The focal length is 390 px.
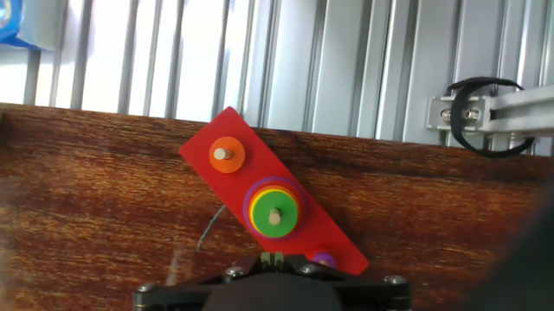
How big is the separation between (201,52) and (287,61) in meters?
0.076

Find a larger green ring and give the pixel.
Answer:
(273, 212)

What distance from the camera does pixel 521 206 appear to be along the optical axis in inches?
13.65

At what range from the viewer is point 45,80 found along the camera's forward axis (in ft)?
1.103

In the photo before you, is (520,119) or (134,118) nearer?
(520,119)

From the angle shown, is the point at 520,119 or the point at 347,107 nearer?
the point at 520,119

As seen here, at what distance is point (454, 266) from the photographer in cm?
34.5

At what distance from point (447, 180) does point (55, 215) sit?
1.112 feet

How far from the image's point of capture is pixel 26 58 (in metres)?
0.336

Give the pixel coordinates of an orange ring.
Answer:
(224, 155)

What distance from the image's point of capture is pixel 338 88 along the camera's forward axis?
1.126 feet

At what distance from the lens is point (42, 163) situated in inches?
13.15

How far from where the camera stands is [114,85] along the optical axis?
13.31 inches

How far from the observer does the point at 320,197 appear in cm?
34.1

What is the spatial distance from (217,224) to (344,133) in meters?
0.136

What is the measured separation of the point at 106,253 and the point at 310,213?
178 mm

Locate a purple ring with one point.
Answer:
(322,257)

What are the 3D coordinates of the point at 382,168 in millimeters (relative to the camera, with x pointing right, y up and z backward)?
(90, -14, -342)

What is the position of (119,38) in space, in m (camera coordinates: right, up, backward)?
(-0.138, 0.098, -0.338)

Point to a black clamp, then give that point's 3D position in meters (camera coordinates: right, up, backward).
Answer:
(459,119), at (0.145, 0.026, -0.318)

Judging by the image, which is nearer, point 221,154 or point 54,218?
point 221,154
